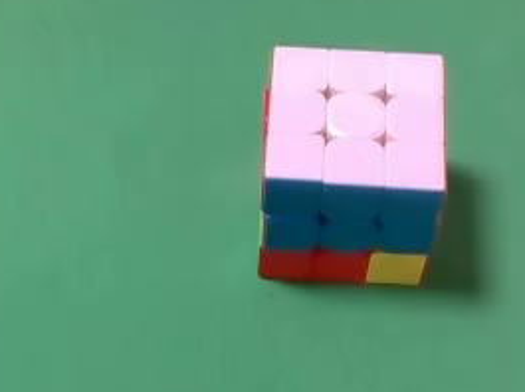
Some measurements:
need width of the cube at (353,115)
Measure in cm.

5.5 centimetres

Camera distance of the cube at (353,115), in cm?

38.2 centimetres

